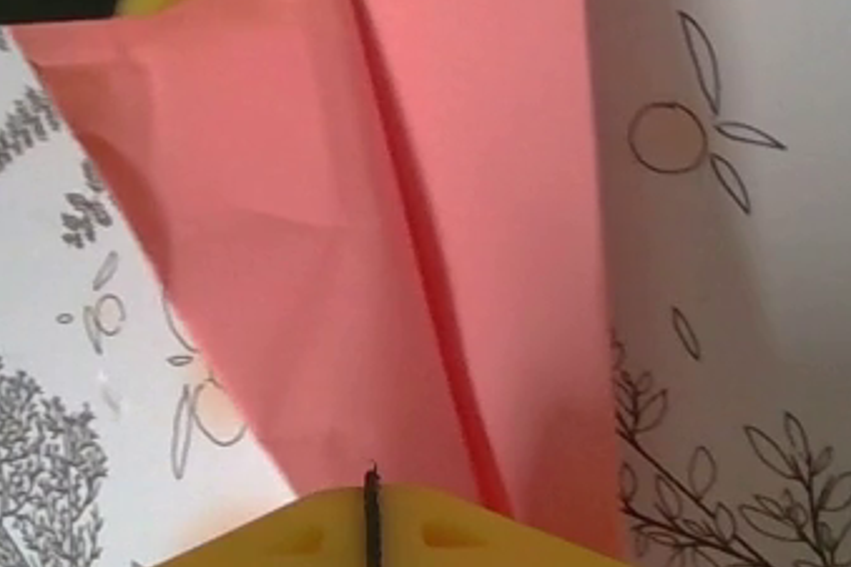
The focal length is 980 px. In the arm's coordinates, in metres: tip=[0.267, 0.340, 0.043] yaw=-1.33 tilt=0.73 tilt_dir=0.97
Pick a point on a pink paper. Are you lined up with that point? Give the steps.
Pink paper: pixel (345, 141)
Spot straight below the gripper: (472, 481)
Offset right in the image ≈ -0.018 m
Offset up in the image ≈ 0.040 m
Image right, in the arm's axes = (cos(yaw), sin(yaw)) = (cos(-1.33), sin(-1.33)) = (0.238, -0.971)
Image up, in the arm's axes = (-sin(yaw), cos(yaw)) = (0.971, 0.238)
Move = offset right × image right + offset up × image up = -0.018 × (0.238, -0.971) + 0.040 × (0.971, 0.238) = (0.035, 0.027) m
Target = tip + move = (0.267, 0.340) + (0.035, 0.027) = (0.302, 0.367) m
Distance to move = √(0.035² + 0.027²) = 0.044 m
Lined up (within 0.02 m)? 0.044 ≥ 0.02, so no
